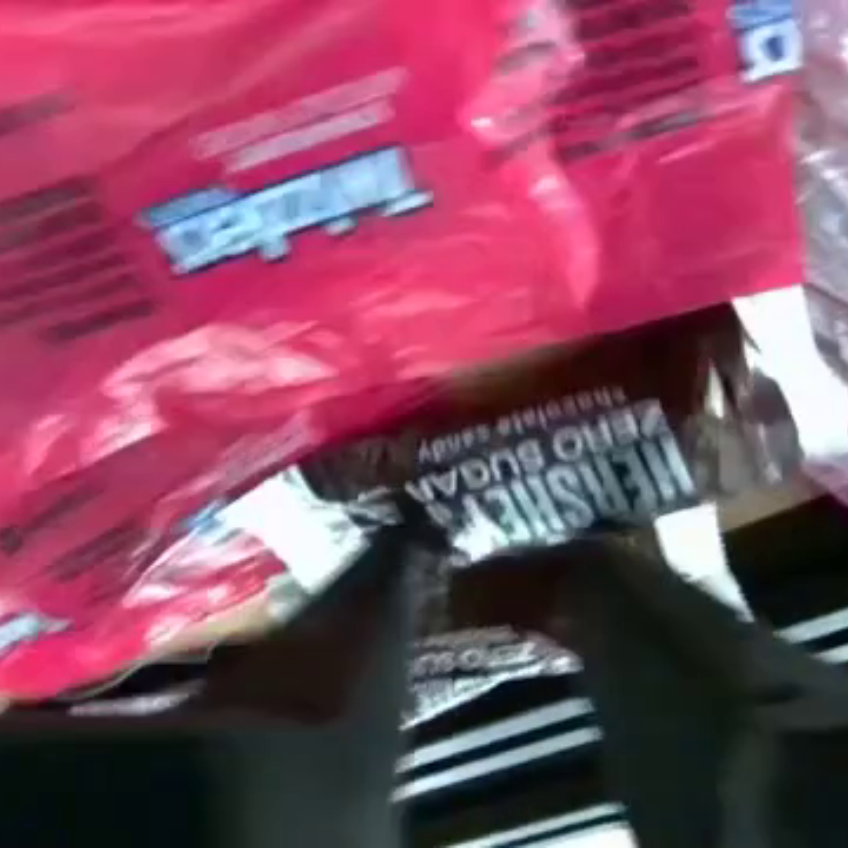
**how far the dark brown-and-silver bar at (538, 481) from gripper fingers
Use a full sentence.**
The straight-line distance between the gripper tips and the dark brown-and-silver bar at (538, 481) is 1.8 centimeters.

